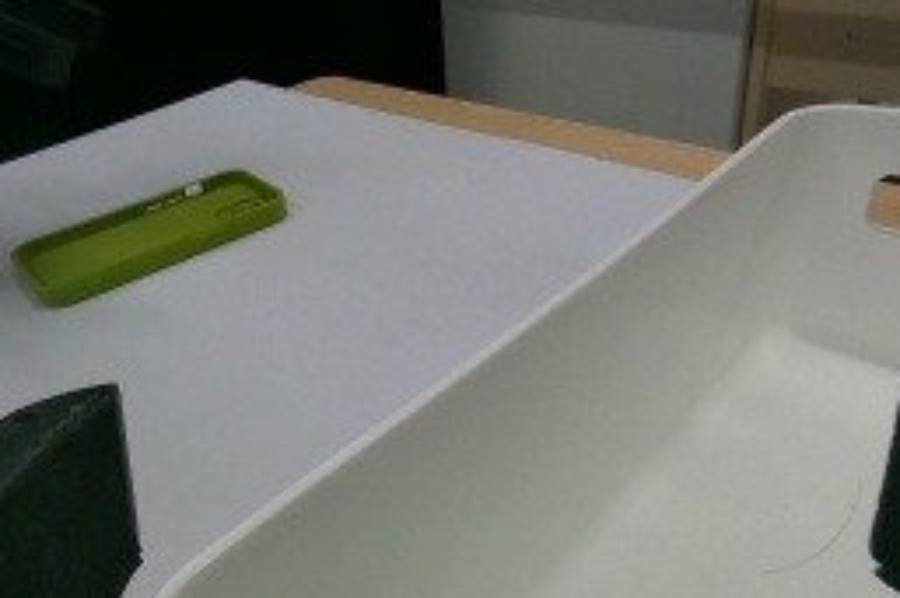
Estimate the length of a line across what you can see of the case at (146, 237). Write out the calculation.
Physical size ≈ 15.5 cm
Edge pixels: (21, 282), (278, 191)
Size in the image = √((278 − 21)² + (282 − 191)²) = 273 px
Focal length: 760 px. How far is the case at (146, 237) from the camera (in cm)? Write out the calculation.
Depth = focal length × physical size ÷ size in the image = 760 × 15.5 ÷ 273 = 43.2 cm
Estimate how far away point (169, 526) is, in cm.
26.4
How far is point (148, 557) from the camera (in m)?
0.254
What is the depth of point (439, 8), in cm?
172.0
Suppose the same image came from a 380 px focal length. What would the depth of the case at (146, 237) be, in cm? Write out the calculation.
Depth = focal length × physical size ÷ size in the image = 380 × 15.5 ÷ 273 = 21.6 cm
